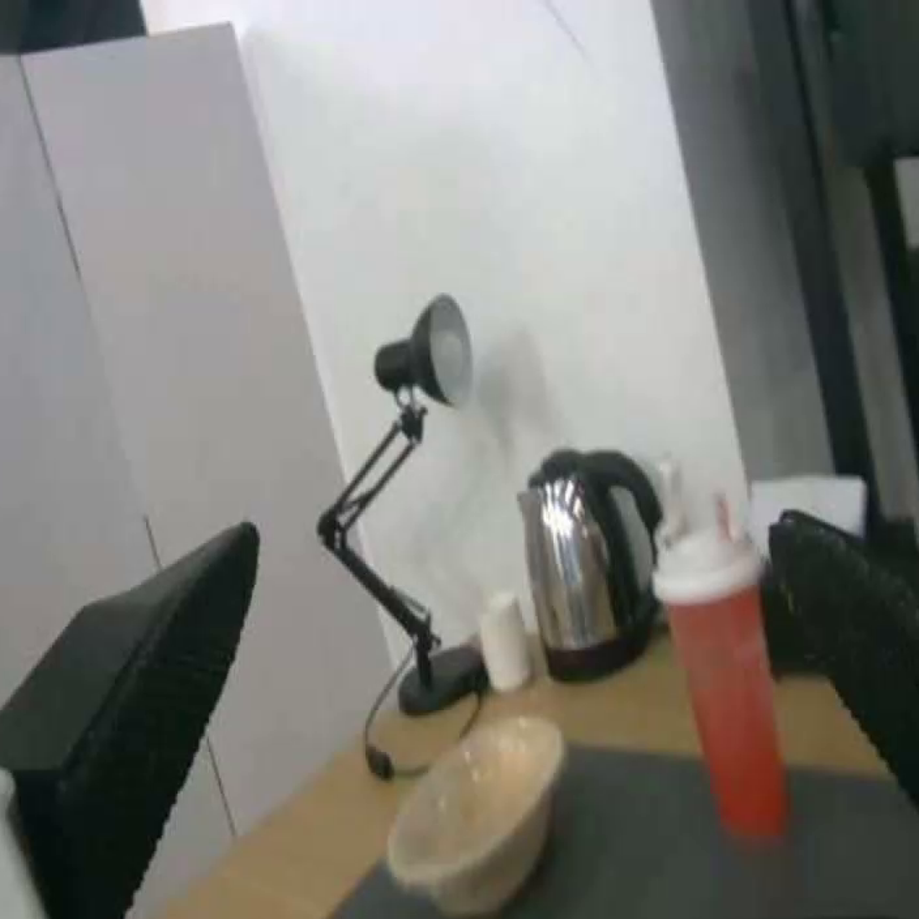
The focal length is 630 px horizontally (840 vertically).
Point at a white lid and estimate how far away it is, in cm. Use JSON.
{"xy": [705, 565], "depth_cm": 51.3}
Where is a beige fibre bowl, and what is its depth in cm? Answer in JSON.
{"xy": [474, 820], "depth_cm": 64.2}
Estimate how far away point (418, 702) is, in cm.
98.2
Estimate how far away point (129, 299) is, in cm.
122.6
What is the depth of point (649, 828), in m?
0.59
